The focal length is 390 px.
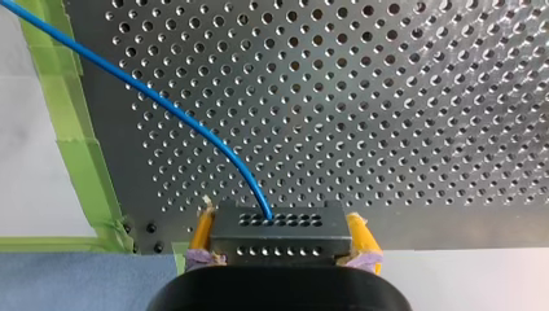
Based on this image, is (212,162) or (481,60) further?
(212,162)

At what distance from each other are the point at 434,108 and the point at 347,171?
9.9cm

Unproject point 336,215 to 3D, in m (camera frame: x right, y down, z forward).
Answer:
(0.019, 0.015, 0.121)

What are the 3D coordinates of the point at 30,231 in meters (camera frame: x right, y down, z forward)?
(-0.291, 0.077, 0.463)

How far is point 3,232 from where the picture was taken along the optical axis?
467mm

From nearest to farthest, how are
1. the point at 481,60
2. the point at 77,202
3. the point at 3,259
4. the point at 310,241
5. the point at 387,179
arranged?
the point at 310,241 < the point at 481,60 < the point at 387,179 < the point at 77,202 < the point at 3,259

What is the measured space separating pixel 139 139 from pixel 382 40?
24.3cm

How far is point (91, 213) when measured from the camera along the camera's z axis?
437 millimetres

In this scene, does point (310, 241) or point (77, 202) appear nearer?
point (310, 241)

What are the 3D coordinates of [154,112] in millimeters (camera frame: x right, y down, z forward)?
(-114, -51, 366)

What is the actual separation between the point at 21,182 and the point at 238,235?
1.331ft

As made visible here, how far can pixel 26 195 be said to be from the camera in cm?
43.1

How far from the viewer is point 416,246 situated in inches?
17.18

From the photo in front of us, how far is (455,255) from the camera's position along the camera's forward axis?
0.44 meters

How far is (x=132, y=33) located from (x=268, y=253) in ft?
0.92

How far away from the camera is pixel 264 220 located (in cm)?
11.9

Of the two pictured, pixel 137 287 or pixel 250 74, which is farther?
pixel 137 287

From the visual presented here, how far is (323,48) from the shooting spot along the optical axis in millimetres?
328

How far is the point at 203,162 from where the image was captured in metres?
0.39

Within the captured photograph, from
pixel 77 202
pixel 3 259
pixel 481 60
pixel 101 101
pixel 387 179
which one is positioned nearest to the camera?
pixel 481 60

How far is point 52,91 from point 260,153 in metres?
0.20

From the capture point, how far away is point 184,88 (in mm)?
353

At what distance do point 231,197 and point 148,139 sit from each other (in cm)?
10.3
